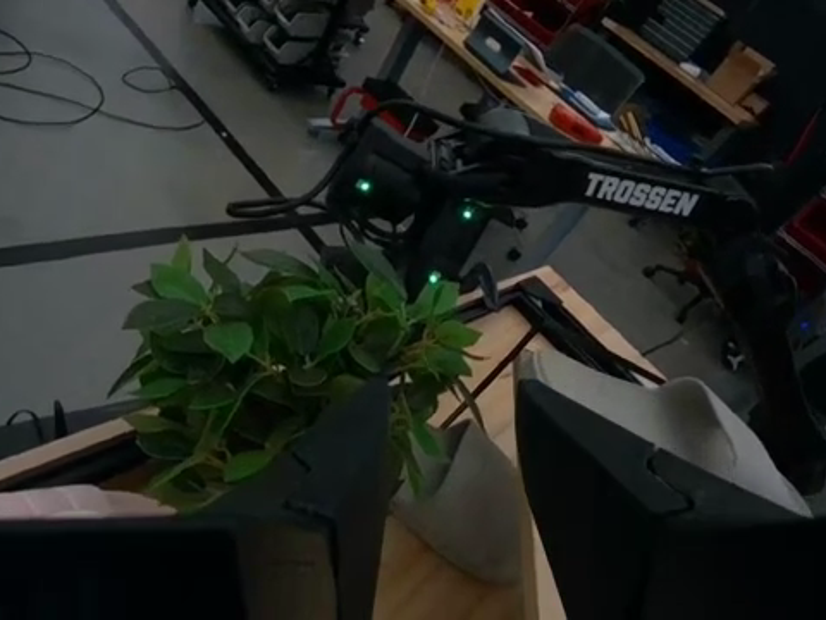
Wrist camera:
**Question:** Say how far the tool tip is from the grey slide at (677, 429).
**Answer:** Approximately 14.5 in

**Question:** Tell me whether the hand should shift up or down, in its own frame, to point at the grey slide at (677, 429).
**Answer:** Down

